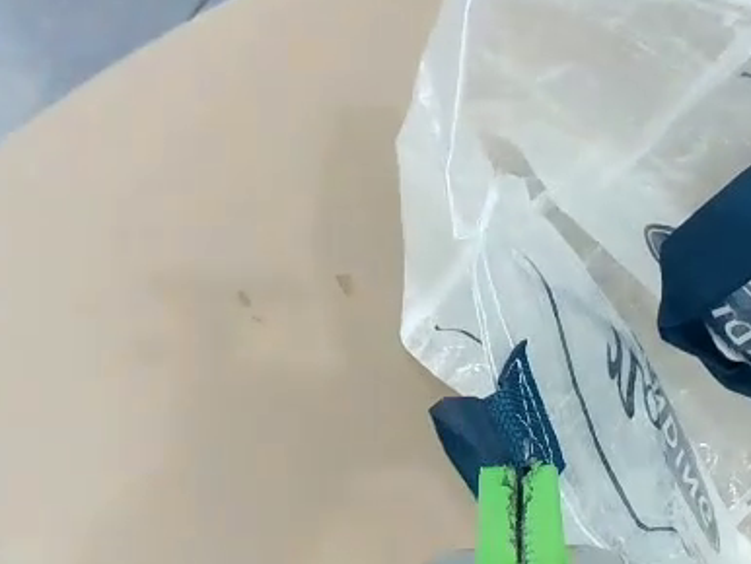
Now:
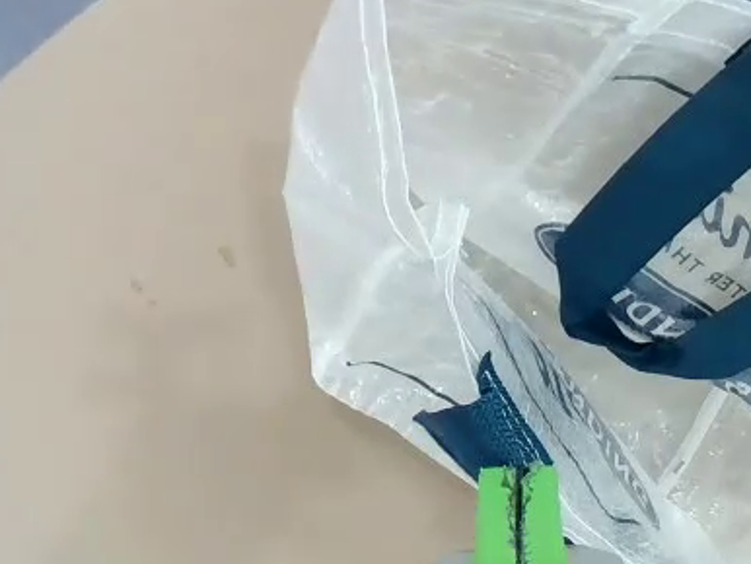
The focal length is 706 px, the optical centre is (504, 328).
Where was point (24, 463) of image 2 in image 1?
[97, 452]
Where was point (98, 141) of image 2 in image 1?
[227, 140]
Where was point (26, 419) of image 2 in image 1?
[107, 408]
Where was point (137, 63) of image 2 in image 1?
[278, 67]
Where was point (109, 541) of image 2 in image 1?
[173, 545]
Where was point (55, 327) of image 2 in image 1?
[153, 323]
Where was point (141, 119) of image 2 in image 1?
[275, 126]
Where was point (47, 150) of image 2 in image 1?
[171, 140]
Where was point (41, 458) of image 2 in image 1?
[117, 450]
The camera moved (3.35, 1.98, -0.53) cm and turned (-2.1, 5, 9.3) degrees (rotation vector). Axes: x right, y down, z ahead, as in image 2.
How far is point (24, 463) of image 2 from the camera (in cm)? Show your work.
Match in image 1: (97, 452)
Lens distortion: too large to triangulate
Depth ~ 36.5 cm
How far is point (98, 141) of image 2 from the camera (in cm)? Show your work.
Match in image 1: (227, 140)
Lens distortion: too large to triangulate
Depth ~ 36.7 cm
